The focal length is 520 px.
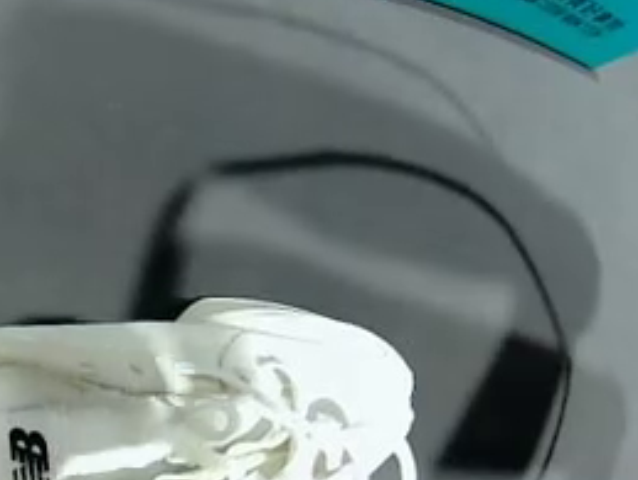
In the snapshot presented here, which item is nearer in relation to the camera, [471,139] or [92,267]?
[92,267]

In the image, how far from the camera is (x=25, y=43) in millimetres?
233

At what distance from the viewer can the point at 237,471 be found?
172 millimetres

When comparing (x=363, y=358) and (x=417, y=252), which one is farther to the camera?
(x=417, y=252)

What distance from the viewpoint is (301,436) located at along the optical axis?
19.1 centimetres

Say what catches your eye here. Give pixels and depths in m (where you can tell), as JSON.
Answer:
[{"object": "dark cable", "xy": [353, 161]}, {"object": "shoe", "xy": [84, 417], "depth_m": 0.141}]

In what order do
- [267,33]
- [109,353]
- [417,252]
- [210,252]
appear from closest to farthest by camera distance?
[109,353] < [210,252] < [267,33] < [417,252]

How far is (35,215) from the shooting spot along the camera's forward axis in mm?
223

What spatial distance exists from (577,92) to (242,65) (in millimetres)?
389

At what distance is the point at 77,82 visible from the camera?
24.4 centimetres

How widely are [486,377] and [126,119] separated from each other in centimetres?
29.1

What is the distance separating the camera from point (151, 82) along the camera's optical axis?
0.264 metres

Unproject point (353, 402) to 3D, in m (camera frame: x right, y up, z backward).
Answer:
(0.017, -0.068, -0.216)

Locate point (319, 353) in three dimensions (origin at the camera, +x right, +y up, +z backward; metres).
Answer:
(0.001, -0.046, -0.214)

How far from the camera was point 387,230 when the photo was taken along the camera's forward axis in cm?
32.7

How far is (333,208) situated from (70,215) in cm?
14.9

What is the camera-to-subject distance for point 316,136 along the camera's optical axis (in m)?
0.311

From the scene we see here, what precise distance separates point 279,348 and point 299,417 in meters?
0.028
